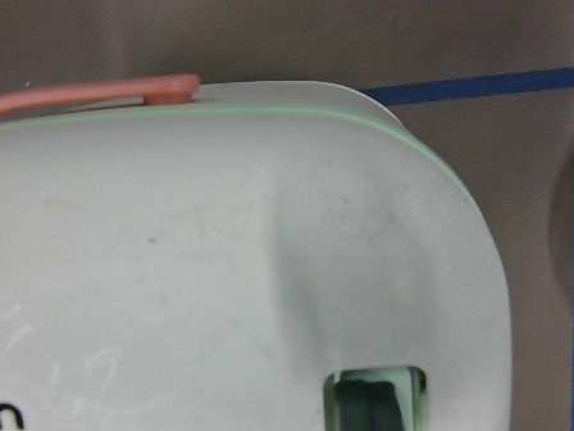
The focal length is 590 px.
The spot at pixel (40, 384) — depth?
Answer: Approx. 6.4 in
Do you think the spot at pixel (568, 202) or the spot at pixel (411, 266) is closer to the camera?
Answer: The spot at pixel (411, 266)
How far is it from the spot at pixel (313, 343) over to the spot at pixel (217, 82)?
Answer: Approx. 7.6 in
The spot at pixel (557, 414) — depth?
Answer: Approx. 13.9 in
